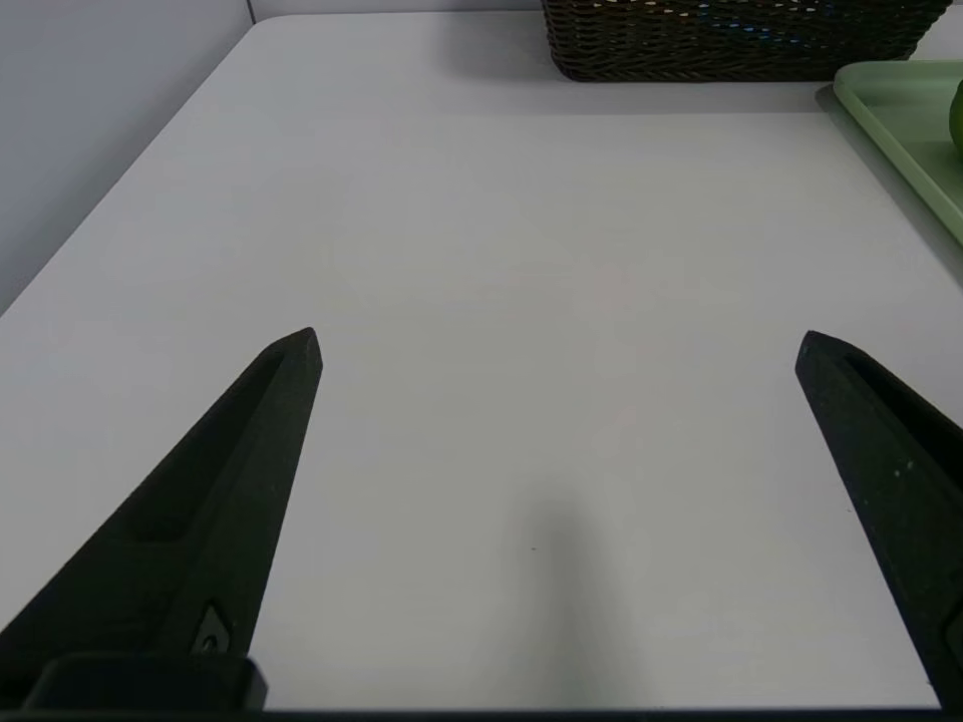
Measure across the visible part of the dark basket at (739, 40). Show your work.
True size ≈ 23.9 cm
Edges: (548, 41), (919, 41)
Size in the image = 919 − 548 = 371 px
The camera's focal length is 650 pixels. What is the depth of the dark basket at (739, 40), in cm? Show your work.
Distance = focal length × true size / size in the image = 650 × 23.9 / 371 = 41.9 cm
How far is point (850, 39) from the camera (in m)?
0.408
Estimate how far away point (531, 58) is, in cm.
47.3
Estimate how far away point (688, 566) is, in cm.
18.9
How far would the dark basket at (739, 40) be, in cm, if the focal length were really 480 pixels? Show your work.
Distance = focal length × true size / size in the image = 480 × 23.9 / 371 = 30.9 cm
